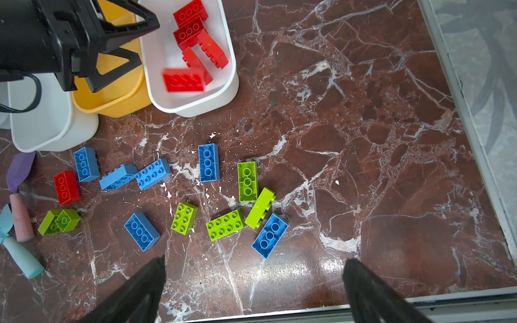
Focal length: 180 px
**Question:** Looking at the frame, which way is the yellow tub seen at (x=122, y=98) from the red lego seen at (x=65, y=182), up or down?
**Answer:** Up

**Question:** Should the blue brick seen at (x=139, y=227) go down or up in the frame in order to reach the yellow tub seen at (x=122, y=98)?
**Answer:** Up

**Question:** left or right: which way should the red lego seen at (x=65, y=182) move to be centred horizontally in the shot?
**Answer:** Right

**Question:** Does the blue brick seen at (x=139, y=227) measure narrower than 6cm?
**Answer:** Yes

